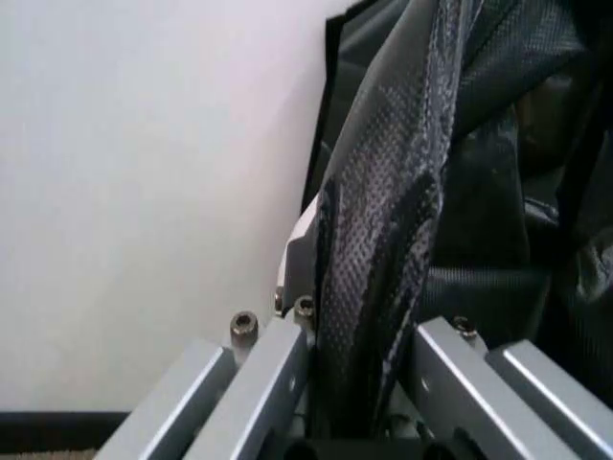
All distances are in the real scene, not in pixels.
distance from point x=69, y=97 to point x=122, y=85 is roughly 1.9in
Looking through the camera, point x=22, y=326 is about 13.7in away.
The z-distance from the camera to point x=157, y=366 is 15.9in.
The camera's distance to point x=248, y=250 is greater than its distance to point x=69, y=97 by 3.6in.
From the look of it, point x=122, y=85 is 11.5in from the camera.
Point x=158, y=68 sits 11.5in from the camera.
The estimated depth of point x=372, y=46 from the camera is 11.3in.
